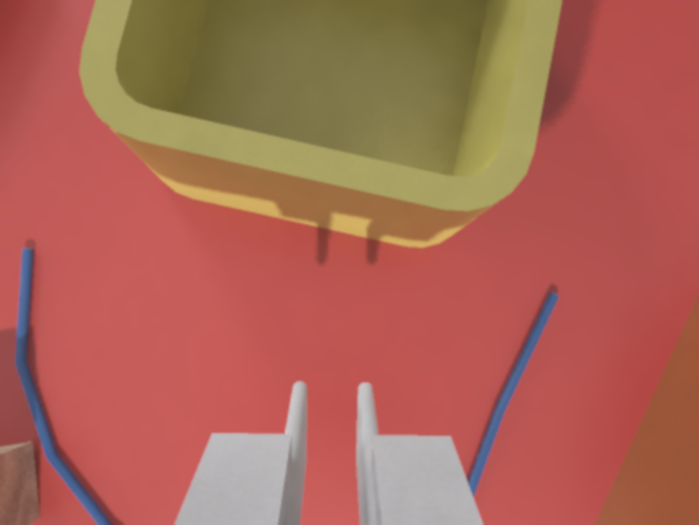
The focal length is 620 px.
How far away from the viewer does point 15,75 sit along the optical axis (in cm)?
20.1

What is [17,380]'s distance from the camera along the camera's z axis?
0.19 meters

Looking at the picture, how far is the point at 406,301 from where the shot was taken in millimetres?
200

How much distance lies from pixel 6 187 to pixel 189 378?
8.4 cm

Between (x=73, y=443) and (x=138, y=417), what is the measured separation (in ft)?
0.07

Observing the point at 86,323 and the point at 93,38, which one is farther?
the point at 86,323

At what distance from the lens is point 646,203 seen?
20.8 cm

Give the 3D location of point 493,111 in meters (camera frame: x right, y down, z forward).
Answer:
(0.037, -0.039, 0.161)

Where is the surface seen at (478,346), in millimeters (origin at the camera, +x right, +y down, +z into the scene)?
(41, 27, 199)

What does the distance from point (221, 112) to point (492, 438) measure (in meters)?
0.13

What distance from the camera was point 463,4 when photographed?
0.21 metres

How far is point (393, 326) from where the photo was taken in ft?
0.65

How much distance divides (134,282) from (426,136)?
4.13 inches

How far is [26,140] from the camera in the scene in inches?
7.83

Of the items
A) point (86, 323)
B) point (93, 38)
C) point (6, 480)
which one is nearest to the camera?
point (93, 38)

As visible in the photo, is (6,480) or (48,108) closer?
(6,480)

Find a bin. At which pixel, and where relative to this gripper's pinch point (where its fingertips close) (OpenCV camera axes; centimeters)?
[329, 95], offset (-0.2, -9.2, 6.1)

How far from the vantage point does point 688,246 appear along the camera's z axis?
0.21 m
